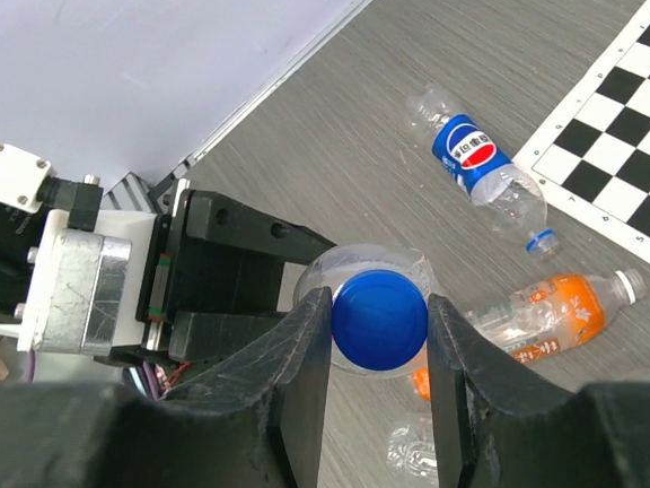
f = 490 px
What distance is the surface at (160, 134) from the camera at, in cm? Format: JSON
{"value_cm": 78}

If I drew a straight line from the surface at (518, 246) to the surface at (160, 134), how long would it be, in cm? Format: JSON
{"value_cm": 56}

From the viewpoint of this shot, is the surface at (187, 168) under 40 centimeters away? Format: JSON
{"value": false}

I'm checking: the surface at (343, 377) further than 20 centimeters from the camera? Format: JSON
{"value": true}

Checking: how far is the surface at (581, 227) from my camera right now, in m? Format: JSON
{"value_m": 0.45}

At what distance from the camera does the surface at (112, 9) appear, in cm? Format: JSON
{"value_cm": 63}

